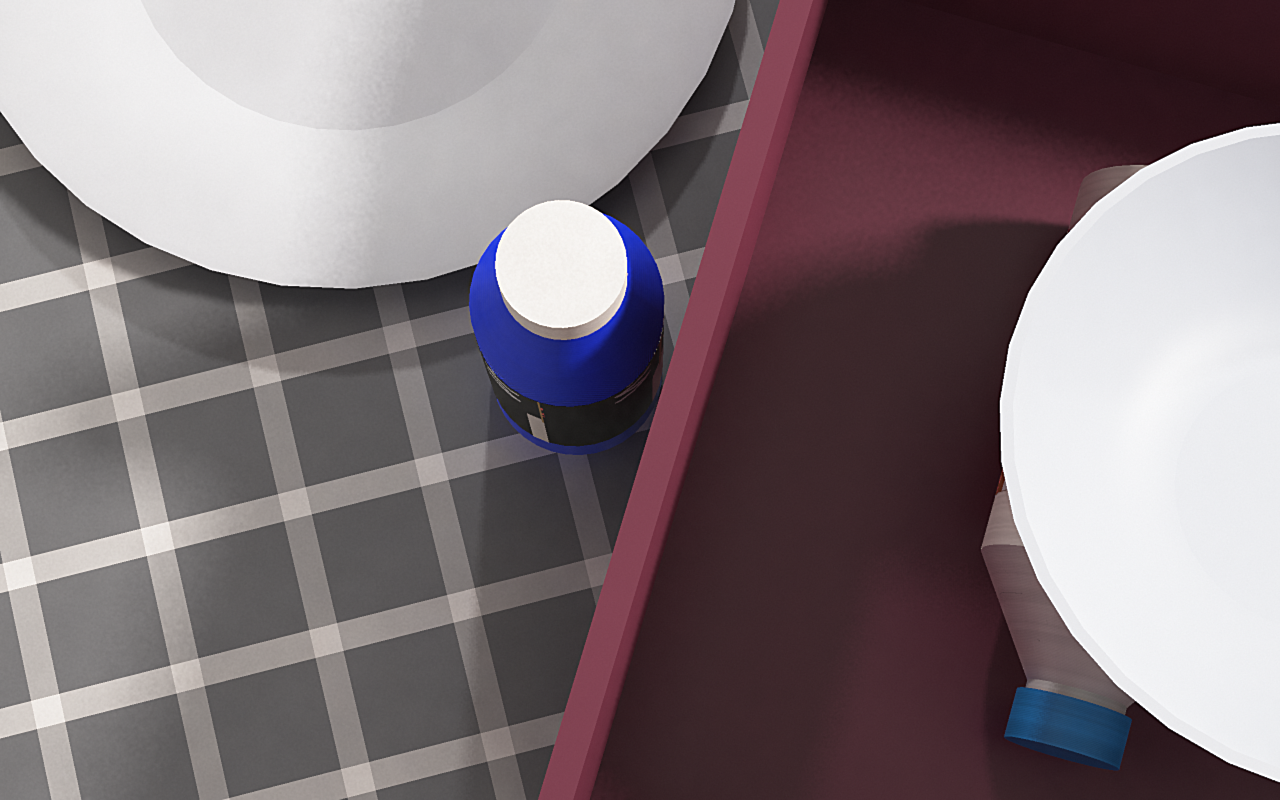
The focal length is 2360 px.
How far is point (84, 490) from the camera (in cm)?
65.4
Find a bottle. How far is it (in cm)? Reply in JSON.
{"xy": [570, 327], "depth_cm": 53.6}
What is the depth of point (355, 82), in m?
0.671
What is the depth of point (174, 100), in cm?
66.7
